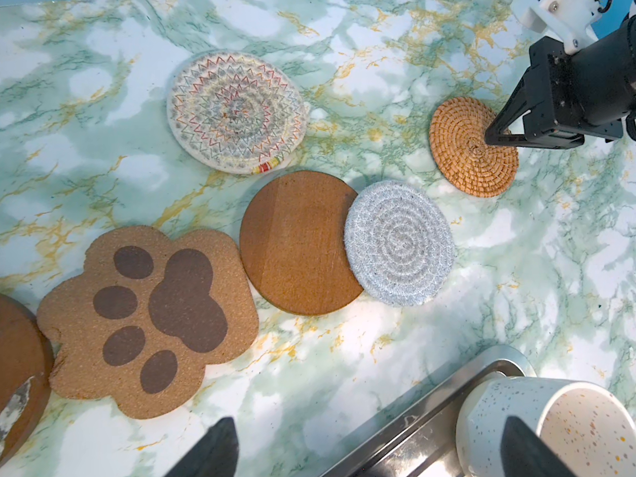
Suppose the robot wants the rattan round at 466,160 dead centre in its view. Should it rotate the camera left or right?
Answer:
Right
Sliding the rattan round at 466,160 straight sideways out of the frame, which way is the shorter trip, right or left?
Answer:
Right
Which direction of camera yaw, right or left, would take the paw-print coaster at 155,320 farther from the middle of the image?
Answer:
Right
Compared with panning right, does panning the camera left carry less or more chance of the paw-print coaster at 155,320 blocking the middle of the view?
Answer:
More
